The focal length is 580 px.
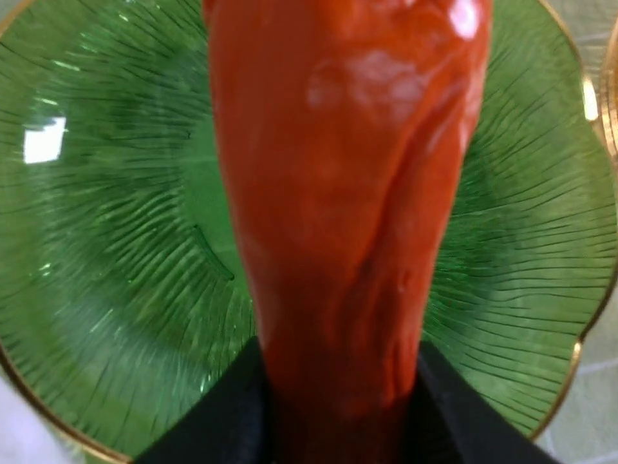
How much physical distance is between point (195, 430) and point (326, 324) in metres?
0.024

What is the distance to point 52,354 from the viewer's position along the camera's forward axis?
199mm

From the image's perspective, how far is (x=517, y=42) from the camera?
26.0 cm

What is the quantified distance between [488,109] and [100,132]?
17.4 cm

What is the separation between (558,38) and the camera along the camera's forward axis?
0.253m

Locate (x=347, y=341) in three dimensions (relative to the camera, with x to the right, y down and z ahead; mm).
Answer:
(5, 15, 81)

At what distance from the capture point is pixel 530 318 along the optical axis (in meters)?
0.247

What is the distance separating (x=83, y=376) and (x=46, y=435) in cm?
2.2

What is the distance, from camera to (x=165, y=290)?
0.239m

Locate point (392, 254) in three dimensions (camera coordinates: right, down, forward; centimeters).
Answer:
(1.1, 0.3, 7.6)

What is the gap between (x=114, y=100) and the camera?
0.806 ft

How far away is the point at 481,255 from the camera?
264mm

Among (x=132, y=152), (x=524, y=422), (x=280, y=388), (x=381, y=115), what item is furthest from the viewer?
(x=132, y=152)

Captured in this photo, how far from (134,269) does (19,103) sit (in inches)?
2.91

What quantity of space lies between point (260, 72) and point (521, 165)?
0.734ft

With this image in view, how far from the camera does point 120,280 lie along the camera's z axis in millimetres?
233

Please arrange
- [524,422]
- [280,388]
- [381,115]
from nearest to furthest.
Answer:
[381,115]
[280,388]
[524,422]

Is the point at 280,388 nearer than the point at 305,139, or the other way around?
the point at 305,139

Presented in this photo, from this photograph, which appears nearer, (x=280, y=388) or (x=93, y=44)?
(x=280, y=388)

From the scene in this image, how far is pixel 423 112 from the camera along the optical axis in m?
0.069

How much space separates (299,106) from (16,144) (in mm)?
184

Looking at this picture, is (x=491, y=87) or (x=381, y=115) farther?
(x=491, y=87)

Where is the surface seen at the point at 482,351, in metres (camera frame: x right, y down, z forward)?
(0.074, 0.051, 0.247)
